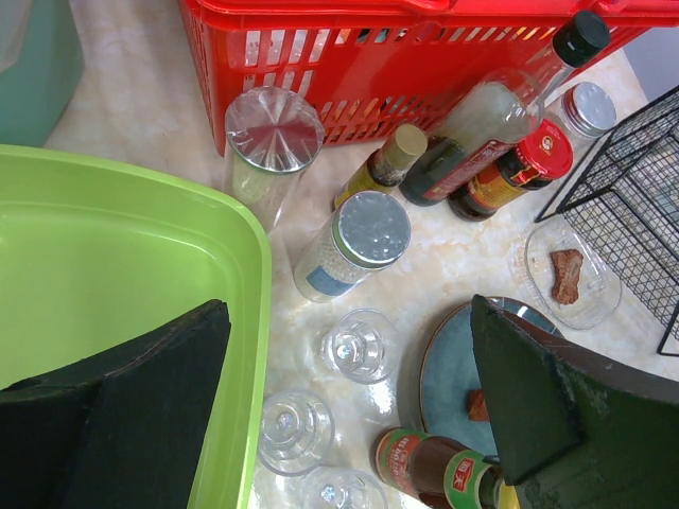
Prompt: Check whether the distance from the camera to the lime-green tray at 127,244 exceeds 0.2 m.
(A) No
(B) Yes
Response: B

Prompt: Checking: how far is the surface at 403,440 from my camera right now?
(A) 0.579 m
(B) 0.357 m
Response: B

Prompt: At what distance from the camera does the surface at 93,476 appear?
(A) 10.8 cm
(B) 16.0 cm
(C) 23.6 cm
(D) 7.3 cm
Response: D

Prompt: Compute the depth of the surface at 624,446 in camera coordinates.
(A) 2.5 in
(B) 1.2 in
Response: A

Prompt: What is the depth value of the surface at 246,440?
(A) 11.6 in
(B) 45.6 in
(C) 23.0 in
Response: A

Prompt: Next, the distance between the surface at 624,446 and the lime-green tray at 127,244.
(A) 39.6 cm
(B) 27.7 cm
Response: A

